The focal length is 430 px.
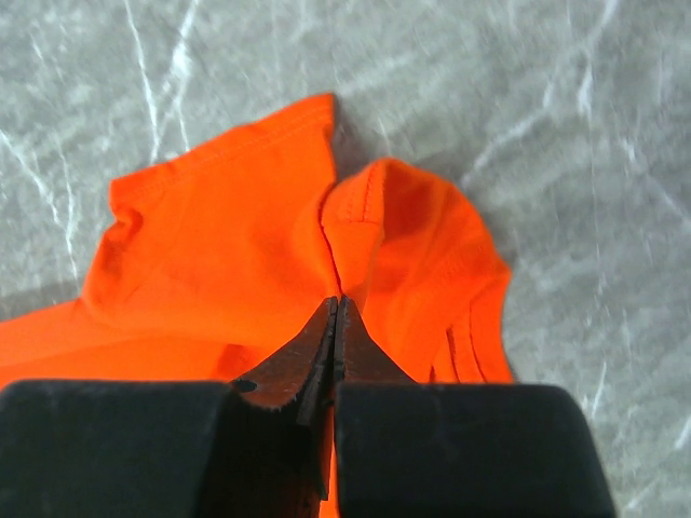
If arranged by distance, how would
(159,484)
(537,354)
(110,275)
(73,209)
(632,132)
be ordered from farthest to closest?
1. (73,209)
2. (110,275)
3. (537,354)
4. (632,132)
5. (159,484)

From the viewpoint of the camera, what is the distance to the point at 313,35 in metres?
0.222

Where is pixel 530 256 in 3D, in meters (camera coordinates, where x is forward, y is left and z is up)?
(0.216, -0.090, 0.000)

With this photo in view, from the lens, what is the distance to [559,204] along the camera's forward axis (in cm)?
20.8

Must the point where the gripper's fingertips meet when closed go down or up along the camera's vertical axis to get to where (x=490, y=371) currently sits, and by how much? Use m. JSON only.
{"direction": "down", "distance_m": 0.043}

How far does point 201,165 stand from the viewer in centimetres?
24.9

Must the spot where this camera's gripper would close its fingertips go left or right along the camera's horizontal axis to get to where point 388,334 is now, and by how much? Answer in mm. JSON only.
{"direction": "right", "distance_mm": 23}

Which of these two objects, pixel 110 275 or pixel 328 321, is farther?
pixel 110 275

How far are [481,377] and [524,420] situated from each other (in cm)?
20.8

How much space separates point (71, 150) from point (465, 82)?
0.252 metres

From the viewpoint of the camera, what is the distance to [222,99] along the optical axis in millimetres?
243

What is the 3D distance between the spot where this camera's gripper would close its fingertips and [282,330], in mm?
77

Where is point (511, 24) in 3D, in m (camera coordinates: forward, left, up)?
(0.197, -0.074, 0.109)

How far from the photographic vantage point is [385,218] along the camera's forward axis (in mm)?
207

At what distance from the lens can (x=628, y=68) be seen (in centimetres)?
18.9

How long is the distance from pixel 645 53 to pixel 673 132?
3.7 centimetres

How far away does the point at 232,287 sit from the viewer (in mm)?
227

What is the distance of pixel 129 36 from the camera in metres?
0.250

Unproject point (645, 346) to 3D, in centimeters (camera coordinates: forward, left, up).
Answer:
(21.0, -14.6, -4.5)

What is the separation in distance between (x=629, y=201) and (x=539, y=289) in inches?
2.32

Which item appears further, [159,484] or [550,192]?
[550,192]

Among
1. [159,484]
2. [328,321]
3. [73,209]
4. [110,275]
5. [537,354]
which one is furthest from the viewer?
[73,209]

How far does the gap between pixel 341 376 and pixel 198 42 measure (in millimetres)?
231

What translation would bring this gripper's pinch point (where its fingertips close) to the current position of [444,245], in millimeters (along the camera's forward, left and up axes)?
(63, -50, 24)

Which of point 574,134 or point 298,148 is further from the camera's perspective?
point 298,148

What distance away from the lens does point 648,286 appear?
0.671 feet

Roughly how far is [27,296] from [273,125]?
0.241 m
